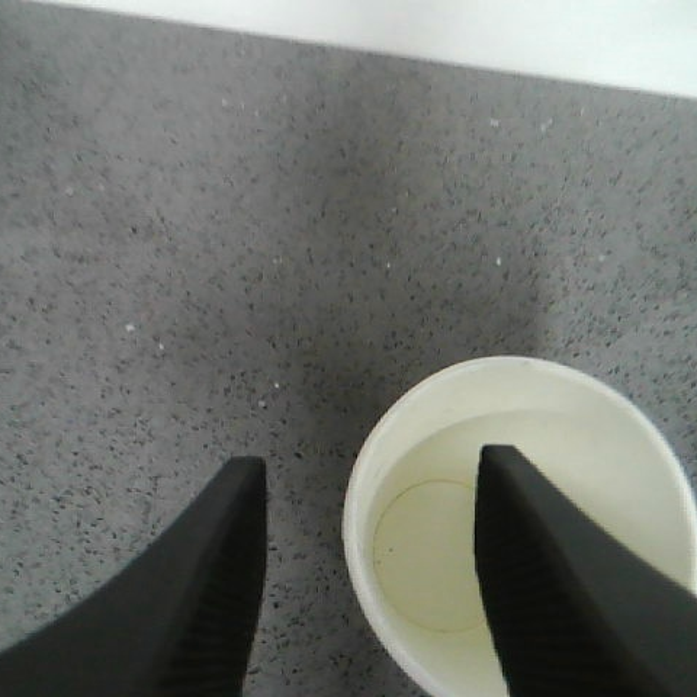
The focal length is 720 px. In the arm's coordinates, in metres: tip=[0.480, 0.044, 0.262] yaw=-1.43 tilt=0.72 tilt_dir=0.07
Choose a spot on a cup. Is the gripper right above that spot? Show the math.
Cup: at (574, 436)
Where the gripper would land: (349, 518)
Error right in the picture: about 0.064 m
Error up in the picture: about 0.024 m
Picture right, in the arm's axes = (cos(yaw), sin(yaw)) = (cos(-1.43), sin(-1.43)) = (0.140, -0.990)
Picture up, in the arm's axes = (-sin(yaw), cos(yaw)) = (0.990, 0.140)
Move = error right * picture right + error up * picture up = 0.064 * (0.140, -0.990) + 0.024 * (0.990, 0.140) = (0.033, -0.060) m
Target = tip + move = (0.480, 0.044) + (0.033, -0.060) = (0.513, -0.016) m
Length of the move = sqrt(0.033^2 + (-0.060)^2) = 0.068 m
Lined up (within 0.02 m)? 0.068 >= 0.02, so no
